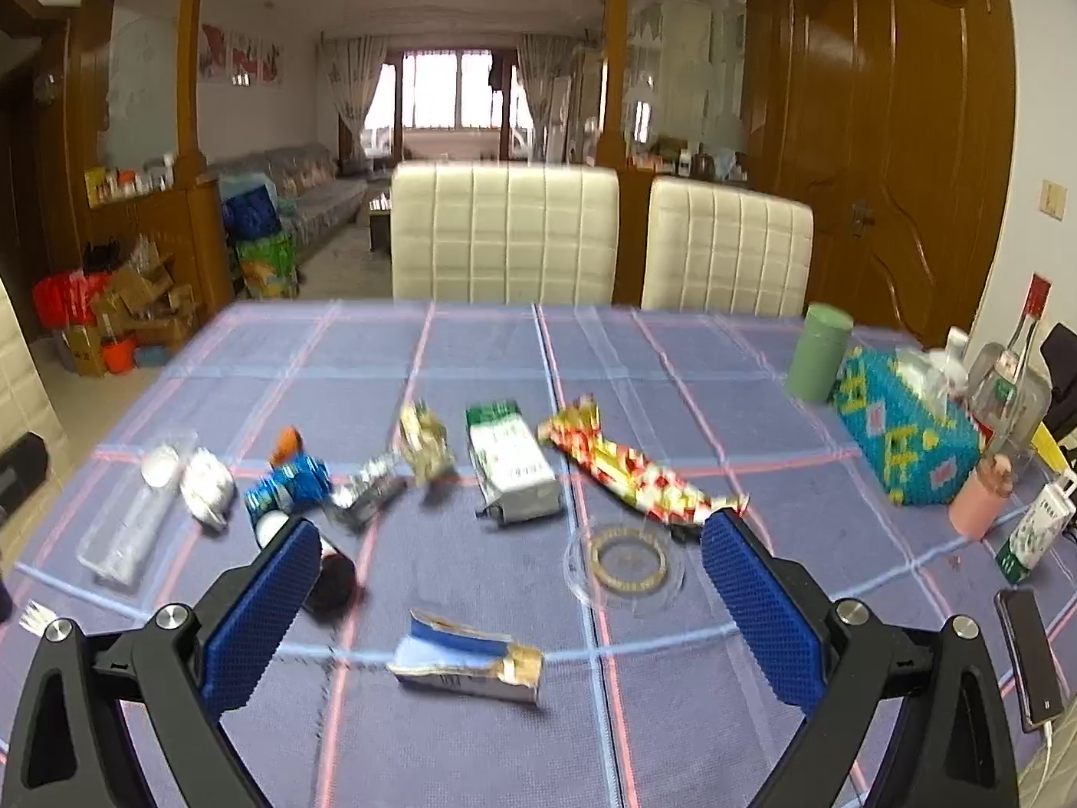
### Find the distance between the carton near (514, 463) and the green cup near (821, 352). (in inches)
I get 16.3 in.

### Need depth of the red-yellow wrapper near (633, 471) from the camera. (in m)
It's roughly 0.390 m from the lens.

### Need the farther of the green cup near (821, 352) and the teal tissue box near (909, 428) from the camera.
The green cup is further.

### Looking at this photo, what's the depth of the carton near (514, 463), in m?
About 0.350 m.

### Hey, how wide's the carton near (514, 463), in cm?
Approximately 5.7 cm.

